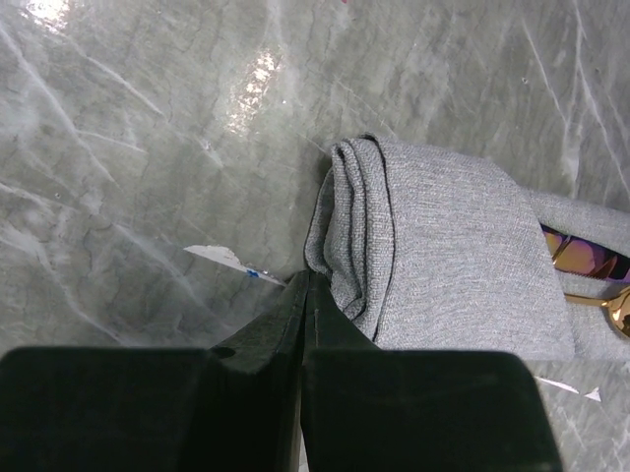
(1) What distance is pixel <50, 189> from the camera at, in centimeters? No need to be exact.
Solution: about 11 cm
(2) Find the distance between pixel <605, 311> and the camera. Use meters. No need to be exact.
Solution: about 0.22 m
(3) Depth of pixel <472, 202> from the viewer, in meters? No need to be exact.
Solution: about 0.16 m
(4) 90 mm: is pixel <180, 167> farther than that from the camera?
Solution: yes
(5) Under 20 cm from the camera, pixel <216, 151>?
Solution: yes
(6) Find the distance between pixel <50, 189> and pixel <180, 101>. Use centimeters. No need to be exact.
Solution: about 4 cm
